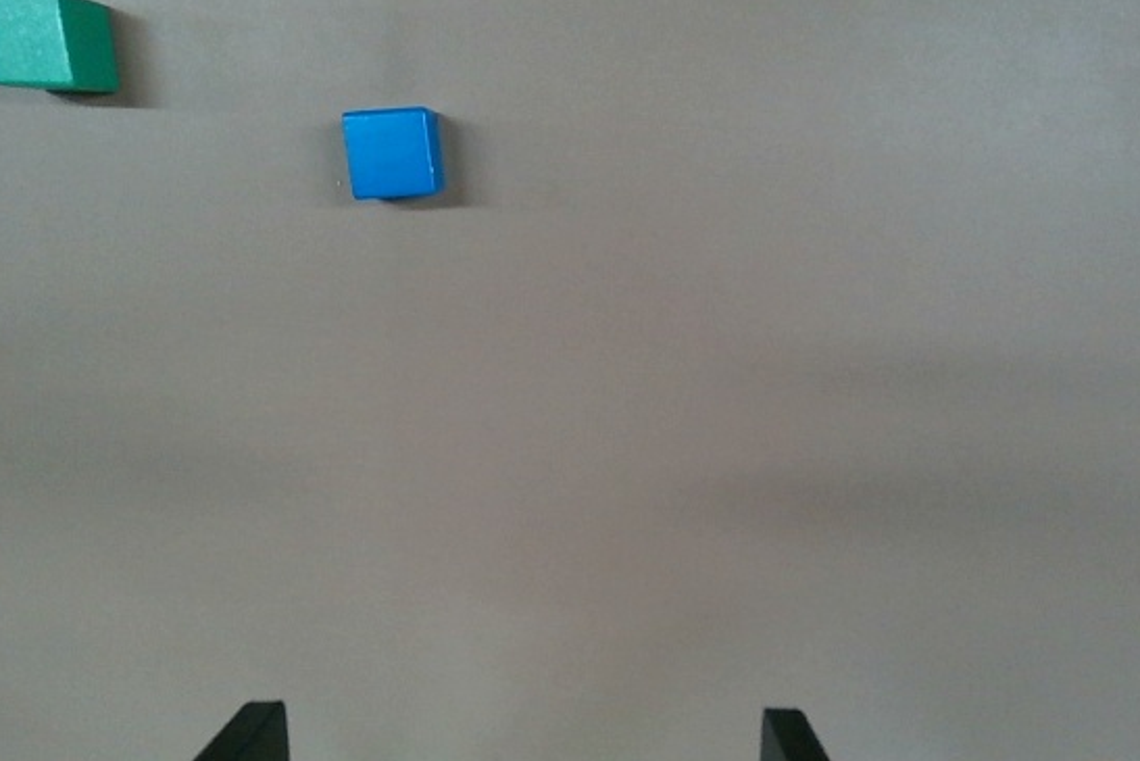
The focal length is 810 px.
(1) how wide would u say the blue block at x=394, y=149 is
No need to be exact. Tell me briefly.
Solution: My estimate is 5 centimetres.
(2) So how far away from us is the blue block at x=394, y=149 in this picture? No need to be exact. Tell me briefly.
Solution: Approximately 48 centimetres.
